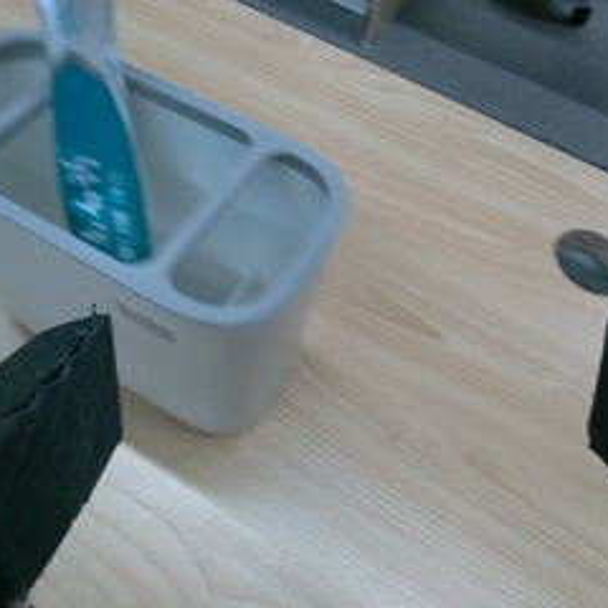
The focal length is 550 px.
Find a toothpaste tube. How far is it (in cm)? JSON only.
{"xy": [89, 105], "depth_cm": 17.8}
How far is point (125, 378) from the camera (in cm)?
23.8
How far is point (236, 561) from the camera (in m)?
0.223
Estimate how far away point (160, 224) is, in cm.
24.9
